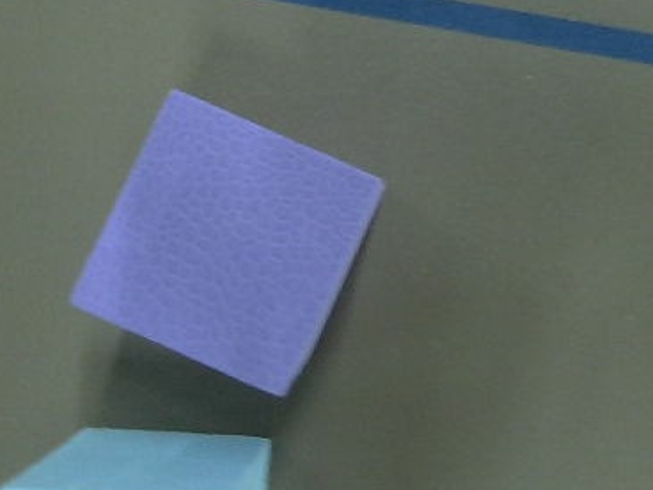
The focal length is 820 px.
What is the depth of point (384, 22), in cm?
28.5
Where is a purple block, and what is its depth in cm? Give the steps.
Position in the image: (236, 224)
Opposite edges: (121, 194), (338, 292)
Size in the image = √((338 − 121)² + (292 − 194)²) = 238 px
Real size ≈ 6.4 cm
Depth = focal length × real size ÷ size in the image = 820 × 6.4 ÷ 238 = 22.1 cm
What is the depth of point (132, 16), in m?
0.28
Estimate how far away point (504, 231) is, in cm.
28.0
